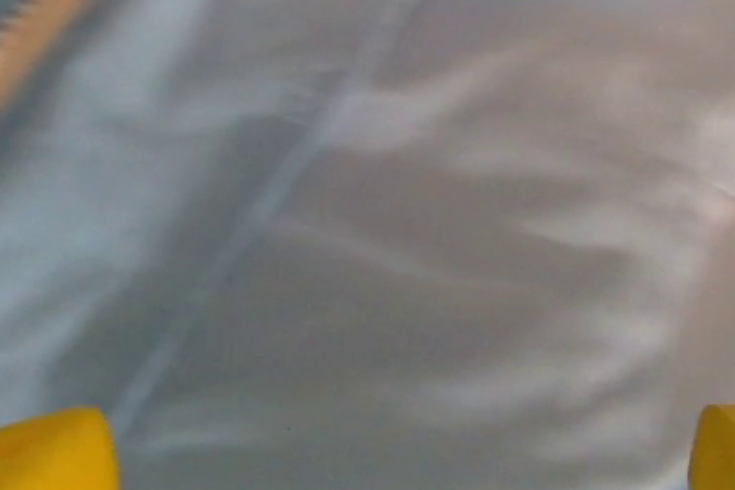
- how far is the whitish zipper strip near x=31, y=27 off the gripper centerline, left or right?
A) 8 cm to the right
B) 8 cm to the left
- B)
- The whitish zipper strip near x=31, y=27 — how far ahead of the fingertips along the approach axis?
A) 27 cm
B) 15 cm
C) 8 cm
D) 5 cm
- C)
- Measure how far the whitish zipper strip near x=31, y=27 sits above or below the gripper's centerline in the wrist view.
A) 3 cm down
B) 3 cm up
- B)
